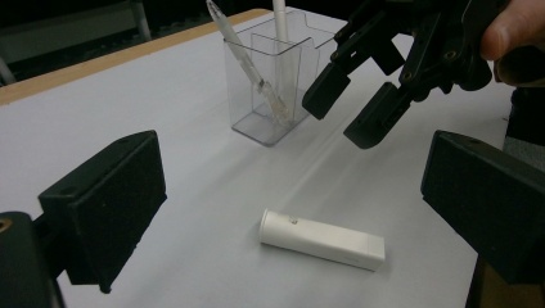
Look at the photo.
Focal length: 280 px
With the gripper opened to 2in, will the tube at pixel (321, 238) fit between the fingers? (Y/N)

Y

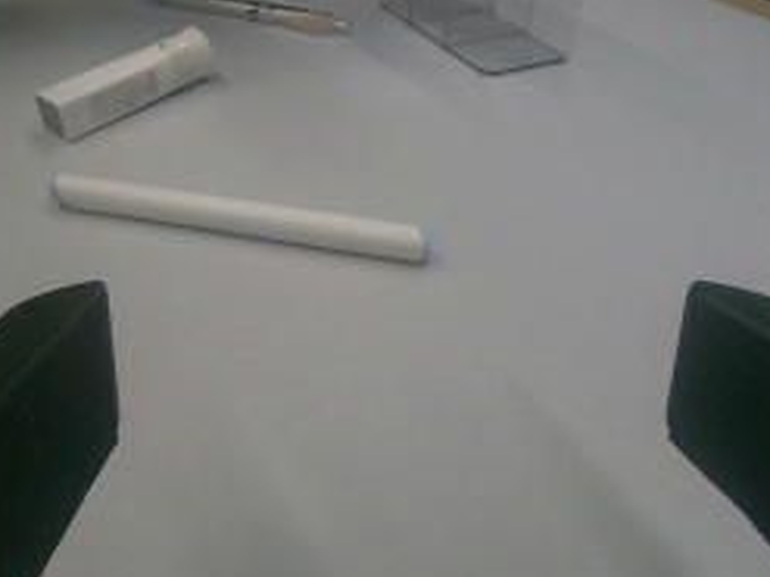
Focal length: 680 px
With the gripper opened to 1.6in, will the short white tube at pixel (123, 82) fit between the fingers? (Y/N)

Y

